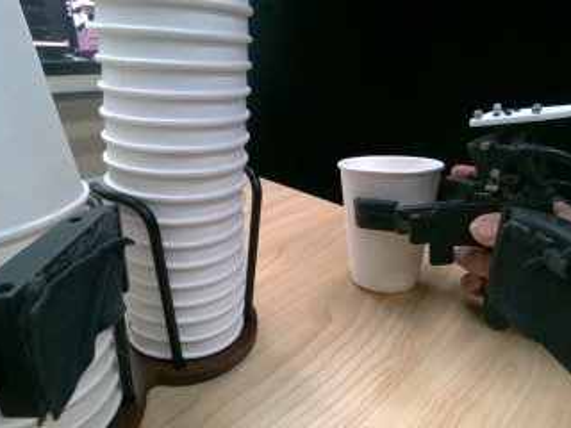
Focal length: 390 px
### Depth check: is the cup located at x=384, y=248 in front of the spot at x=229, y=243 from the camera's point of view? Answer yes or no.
No

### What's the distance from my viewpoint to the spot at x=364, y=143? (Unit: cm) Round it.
About 126 cm

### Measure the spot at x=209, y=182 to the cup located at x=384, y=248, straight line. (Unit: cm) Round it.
About 17 cm

